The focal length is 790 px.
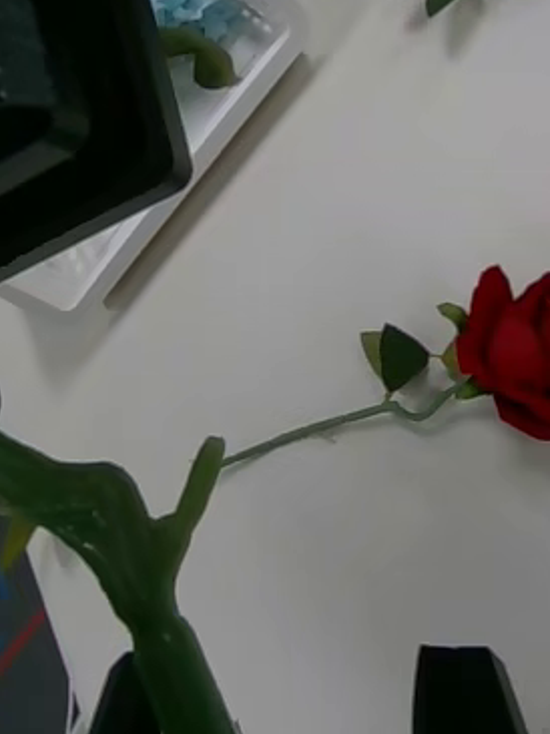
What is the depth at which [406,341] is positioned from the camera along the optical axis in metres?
0.455

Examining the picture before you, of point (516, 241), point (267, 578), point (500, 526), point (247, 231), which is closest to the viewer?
point (500, 526)

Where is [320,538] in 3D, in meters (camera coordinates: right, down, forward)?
(0.029, 0.107, 0.512)

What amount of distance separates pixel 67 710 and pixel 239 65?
1.485 metres

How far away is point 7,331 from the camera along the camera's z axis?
0.884m

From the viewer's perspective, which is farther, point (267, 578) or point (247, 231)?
point (247, 231)

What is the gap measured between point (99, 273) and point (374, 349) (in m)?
0.305

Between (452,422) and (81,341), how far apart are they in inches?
16.61

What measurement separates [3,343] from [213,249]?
324mm

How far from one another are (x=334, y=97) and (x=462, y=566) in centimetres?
39.3

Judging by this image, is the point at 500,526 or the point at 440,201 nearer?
the point at 500,526

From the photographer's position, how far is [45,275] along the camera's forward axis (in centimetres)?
76.4

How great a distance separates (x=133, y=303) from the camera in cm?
73.6

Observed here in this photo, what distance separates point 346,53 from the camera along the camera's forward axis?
65.0 cm

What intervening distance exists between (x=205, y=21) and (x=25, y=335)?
38.0cm

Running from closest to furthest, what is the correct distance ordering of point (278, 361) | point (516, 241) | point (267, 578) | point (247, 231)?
point (516, 241)
point (267, 578)
point (278, 361)
point (247, 231)

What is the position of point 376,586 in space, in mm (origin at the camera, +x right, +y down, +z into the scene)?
(59, 127, 475)

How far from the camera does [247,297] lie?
631 mm

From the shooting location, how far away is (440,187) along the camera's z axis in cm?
53.4

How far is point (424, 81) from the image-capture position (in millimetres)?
577

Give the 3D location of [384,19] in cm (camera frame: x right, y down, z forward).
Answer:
(9.1, -29.1, 62.9)

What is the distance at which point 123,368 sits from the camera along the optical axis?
0.711m

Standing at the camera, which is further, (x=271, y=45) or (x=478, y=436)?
(x=271, y=45)
